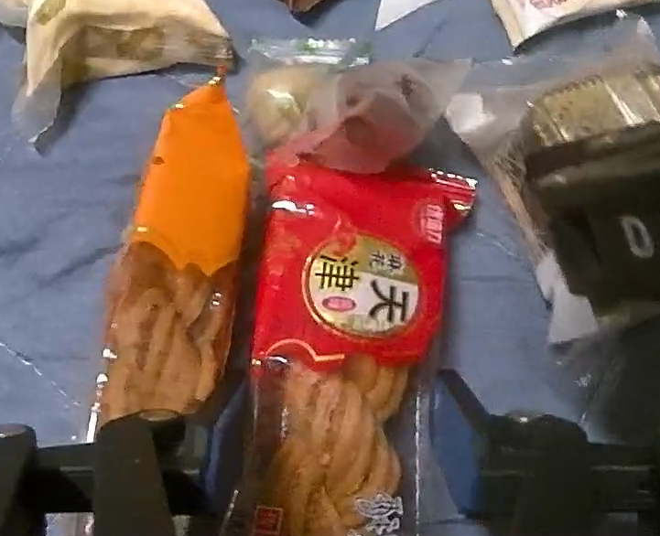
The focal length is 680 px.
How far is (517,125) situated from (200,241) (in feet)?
0.307

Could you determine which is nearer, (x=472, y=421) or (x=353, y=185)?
(x=472, y=421)

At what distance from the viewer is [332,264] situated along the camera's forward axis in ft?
0.535

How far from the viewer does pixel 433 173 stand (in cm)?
18.1

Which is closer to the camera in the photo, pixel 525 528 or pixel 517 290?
pixel 525 528

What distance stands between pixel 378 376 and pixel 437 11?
0.453ft

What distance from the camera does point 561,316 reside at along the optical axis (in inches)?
6.93

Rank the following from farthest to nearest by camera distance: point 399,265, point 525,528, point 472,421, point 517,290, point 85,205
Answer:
point 85,205, point 517,290, point 399,265, point 472,421, point 525,528

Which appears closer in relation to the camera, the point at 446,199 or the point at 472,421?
the point at 472,421

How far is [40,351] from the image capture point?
187 mm

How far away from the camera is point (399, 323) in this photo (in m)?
0.159

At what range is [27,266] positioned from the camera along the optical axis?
19.8 cm

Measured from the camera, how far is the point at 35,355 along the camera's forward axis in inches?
7.35

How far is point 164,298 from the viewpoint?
15.8 centimetres

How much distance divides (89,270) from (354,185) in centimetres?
8.5

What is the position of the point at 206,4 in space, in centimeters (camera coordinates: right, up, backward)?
(-4.6, 9.6, -23.5)

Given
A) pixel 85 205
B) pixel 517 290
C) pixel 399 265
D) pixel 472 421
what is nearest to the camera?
pixel 472 421

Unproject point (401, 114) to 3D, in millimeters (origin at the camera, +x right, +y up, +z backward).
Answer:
(18, 39, -169)

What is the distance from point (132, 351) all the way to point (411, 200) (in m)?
0.079

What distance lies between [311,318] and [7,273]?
0.346ft

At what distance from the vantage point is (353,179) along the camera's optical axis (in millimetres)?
174

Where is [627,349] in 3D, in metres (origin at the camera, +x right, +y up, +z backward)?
(0.081, -0.023, -0.175)

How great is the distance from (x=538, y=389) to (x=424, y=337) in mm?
40
